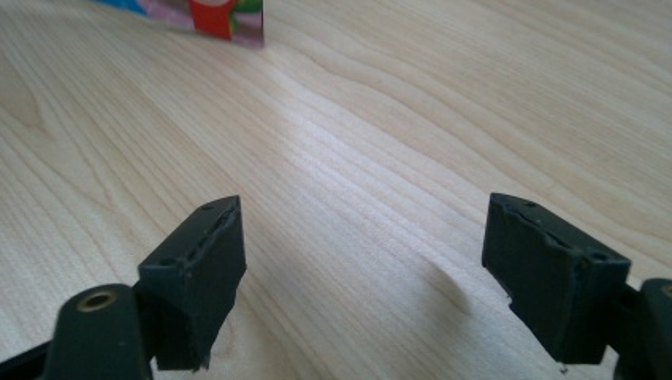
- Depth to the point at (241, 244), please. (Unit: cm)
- Maybe 8.8 cm.
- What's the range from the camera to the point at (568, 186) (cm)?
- The depth is 13.6 cm.
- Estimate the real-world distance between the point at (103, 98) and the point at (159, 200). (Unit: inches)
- My estimate is 2.4 in.
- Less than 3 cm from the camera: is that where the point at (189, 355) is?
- no
